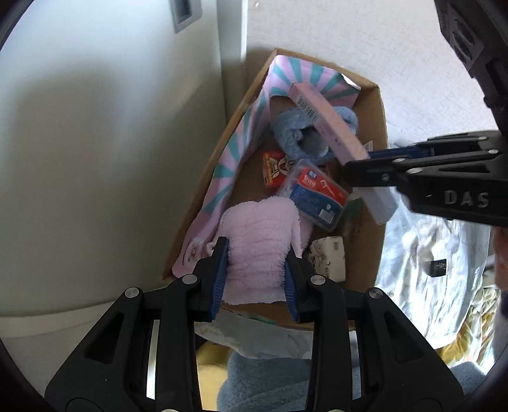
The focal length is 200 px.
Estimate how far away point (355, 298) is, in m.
0.069
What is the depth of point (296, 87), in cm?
15.8
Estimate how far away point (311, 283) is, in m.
0.075
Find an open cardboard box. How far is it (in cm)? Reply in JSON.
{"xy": [379, 133], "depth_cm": 19.1}
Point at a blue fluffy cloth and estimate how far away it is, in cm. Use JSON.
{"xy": [302, 139], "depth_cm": 20.2}
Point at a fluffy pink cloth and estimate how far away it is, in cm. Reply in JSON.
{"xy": [259, 240], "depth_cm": 10.9}
